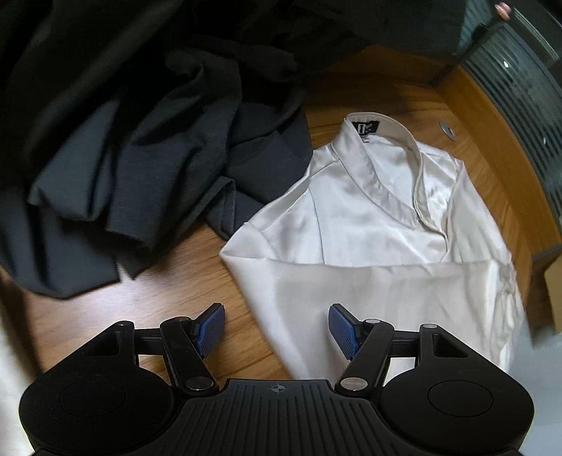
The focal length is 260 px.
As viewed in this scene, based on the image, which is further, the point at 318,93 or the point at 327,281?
the point at 318,93

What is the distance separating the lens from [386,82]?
1.313 feet

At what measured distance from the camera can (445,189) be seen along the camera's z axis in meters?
0.32

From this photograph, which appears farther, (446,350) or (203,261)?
(203,261)

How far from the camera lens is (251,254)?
0.550 feet

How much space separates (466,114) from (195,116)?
2.373ft

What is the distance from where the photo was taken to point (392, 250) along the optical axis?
0.760 feet

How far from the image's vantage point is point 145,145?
113 mm

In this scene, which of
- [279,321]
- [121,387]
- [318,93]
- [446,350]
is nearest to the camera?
[121,387]

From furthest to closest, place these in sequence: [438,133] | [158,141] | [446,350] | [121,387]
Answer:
[438,133] > [158,141] > [446,350] > [121,387]

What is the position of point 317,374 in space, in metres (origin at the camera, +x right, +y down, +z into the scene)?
(0.025, 0.088, 0.157)

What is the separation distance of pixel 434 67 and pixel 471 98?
0.450 ft

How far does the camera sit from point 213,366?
0.468 feet

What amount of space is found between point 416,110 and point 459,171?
0.14 m

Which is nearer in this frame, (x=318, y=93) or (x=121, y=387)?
(x=121, y=387)

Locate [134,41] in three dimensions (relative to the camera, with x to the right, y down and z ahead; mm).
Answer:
(-70, -96, 84)

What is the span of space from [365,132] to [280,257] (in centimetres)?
20.3

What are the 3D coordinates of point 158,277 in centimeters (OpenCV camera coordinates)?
(-7.4, 2.2, 14.8)

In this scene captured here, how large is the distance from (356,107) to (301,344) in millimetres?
298

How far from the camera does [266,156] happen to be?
0.17m

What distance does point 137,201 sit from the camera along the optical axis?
0.10 meters

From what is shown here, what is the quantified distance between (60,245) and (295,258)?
0.506 feet

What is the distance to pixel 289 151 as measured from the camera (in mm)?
191
